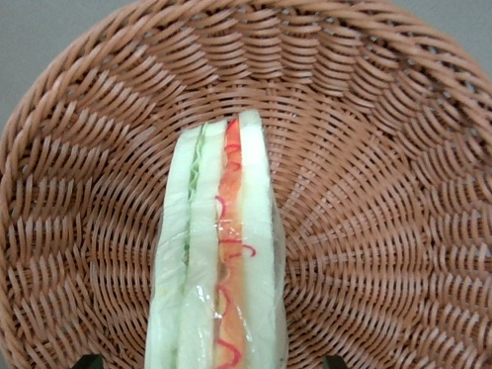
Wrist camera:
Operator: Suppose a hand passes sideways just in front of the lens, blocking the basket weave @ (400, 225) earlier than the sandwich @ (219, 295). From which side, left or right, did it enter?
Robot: Right.
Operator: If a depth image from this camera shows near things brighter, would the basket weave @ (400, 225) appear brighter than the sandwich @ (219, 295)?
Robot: No.
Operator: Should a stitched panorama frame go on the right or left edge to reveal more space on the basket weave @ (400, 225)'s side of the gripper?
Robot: Right.
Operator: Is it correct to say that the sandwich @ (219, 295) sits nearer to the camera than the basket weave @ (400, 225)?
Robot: Yes.
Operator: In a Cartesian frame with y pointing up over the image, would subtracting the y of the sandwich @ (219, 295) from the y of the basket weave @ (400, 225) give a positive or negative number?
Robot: Positive.
